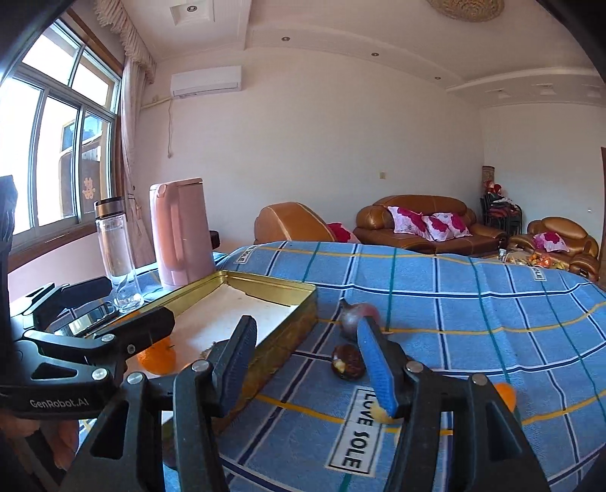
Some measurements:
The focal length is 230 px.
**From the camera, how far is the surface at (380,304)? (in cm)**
The camera is 33.7 centimeters from the surface at (380,304).

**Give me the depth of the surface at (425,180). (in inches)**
It's roughly 114.2 inches from the lens.

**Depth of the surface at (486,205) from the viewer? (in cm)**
289.3 centimeters, roughly.

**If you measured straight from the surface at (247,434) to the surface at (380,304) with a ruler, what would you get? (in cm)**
My estimate is 26.0 centimeters.

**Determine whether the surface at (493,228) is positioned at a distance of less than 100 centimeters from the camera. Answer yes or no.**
no

